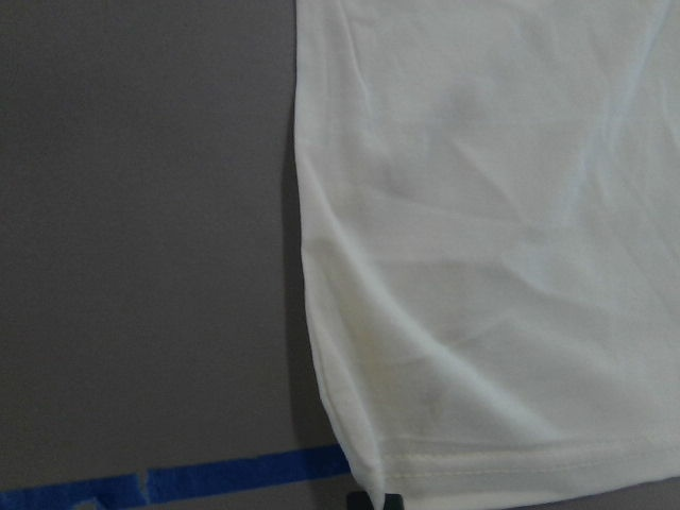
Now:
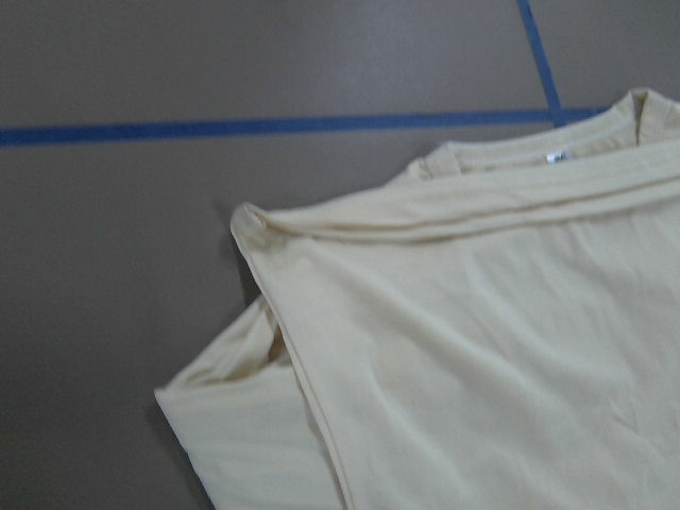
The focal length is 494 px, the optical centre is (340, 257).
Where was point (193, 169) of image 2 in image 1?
out of view
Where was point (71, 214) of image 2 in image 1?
out of view
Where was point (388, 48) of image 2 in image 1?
out of view
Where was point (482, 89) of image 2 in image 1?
out of view
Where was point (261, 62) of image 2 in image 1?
out of view
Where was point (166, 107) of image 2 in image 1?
out of view
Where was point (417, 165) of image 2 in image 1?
out of view
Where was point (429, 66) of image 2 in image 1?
out of view
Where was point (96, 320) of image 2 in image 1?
out of view
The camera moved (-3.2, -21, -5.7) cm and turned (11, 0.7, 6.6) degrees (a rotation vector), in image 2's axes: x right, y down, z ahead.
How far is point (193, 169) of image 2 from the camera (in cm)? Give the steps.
In image 1: out of view, so can't triangulate
Depth by eye: about 26.2 cm
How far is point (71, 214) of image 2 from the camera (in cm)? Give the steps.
In image 1: out of view, so can't triangulate
Depth by eye: about 24.2 cm
